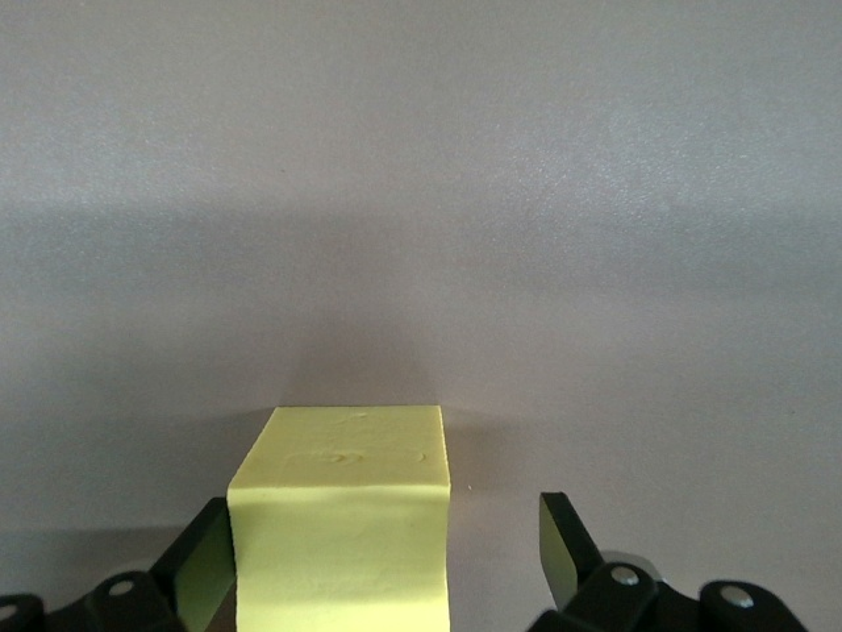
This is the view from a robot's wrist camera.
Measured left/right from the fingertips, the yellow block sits 12 millimeters to the left.
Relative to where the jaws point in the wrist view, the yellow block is 17 millimeters up.
